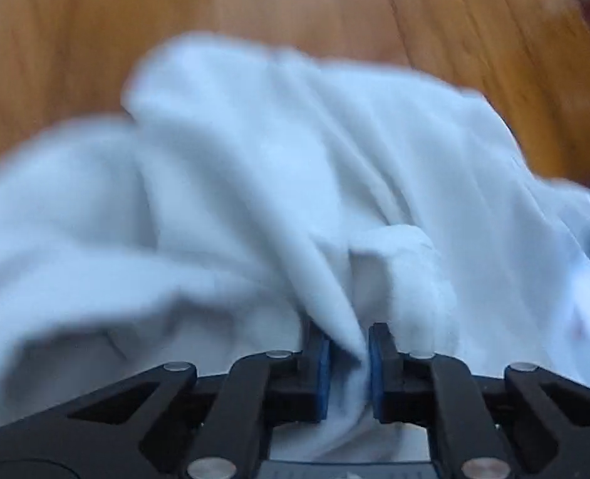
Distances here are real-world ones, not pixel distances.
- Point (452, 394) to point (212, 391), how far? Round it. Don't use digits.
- Five centimetres
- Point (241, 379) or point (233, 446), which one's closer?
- Point (233, 446)
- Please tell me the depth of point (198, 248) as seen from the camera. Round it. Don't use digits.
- Thirteen centimetres
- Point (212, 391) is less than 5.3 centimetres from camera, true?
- No
